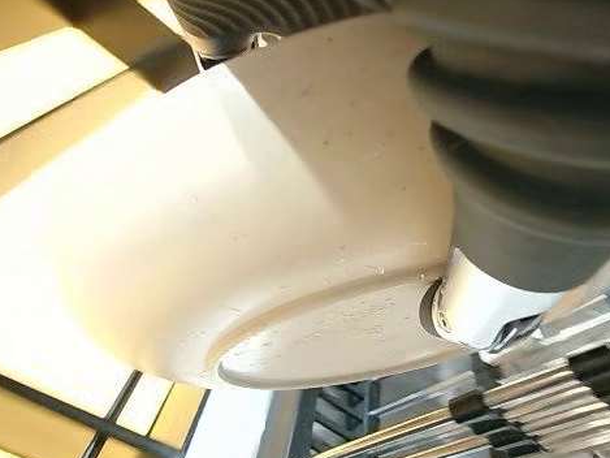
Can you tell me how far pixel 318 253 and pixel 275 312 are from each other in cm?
2.4

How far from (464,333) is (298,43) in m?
0.088

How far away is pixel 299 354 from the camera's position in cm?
17.1

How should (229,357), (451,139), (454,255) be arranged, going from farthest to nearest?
(229,357) → (454,255) → (451,139)

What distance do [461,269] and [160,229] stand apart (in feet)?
0.244

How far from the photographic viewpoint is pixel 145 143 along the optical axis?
0.325ft

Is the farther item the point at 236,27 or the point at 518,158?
the point at 236,27

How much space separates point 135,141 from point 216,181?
2.2 cm

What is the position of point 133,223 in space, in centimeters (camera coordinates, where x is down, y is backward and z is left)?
(-0.1, -10.7, 4.3)

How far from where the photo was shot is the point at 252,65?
0.083 m

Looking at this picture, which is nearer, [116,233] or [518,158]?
[518,158]

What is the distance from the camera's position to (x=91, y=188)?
4.31 inches

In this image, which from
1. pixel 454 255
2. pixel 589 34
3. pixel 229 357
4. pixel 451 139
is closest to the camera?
pixel 589 34

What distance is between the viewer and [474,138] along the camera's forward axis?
6.1cm

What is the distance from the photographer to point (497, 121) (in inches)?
2.20

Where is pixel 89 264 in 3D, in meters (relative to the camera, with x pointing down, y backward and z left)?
(0.010, -0.115, 0.058)

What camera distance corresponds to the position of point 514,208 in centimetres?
6.3

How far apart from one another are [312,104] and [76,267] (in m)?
0.081

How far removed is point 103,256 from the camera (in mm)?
113

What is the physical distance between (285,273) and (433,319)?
5.6 centimetres

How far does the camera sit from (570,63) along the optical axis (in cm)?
4.9

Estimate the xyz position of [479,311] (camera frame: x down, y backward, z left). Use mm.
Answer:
(21, -102, -45)

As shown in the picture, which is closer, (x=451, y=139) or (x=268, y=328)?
(x=451, y=139)
